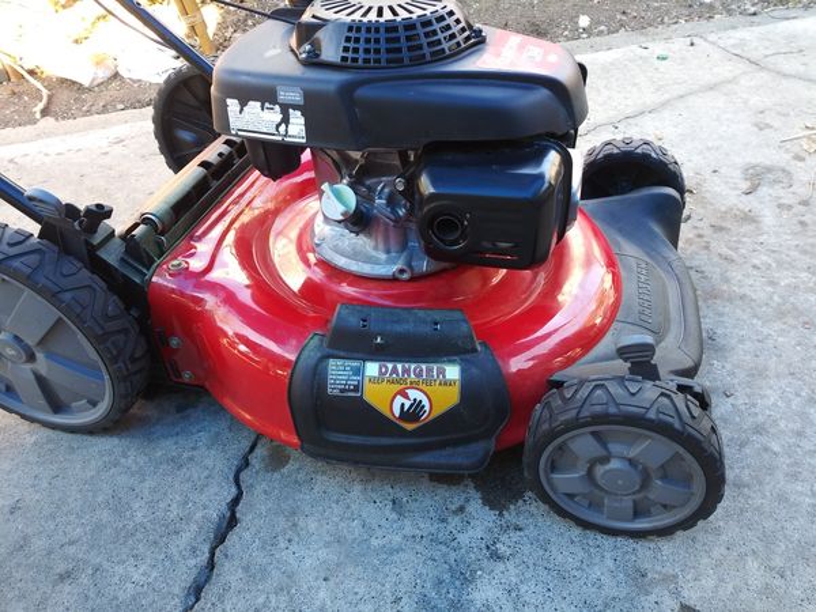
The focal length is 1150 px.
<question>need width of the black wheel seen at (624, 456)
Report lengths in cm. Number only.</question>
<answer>19.9</answer>
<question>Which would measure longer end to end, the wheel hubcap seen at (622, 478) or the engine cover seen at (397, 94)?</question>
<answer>engine cover</answer>
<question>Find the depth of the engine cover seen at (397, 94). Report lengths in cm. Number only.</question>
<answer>107.0</answer>
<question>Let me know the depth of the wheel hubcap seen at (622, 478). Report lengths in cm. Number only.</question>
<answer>115.4</answer>
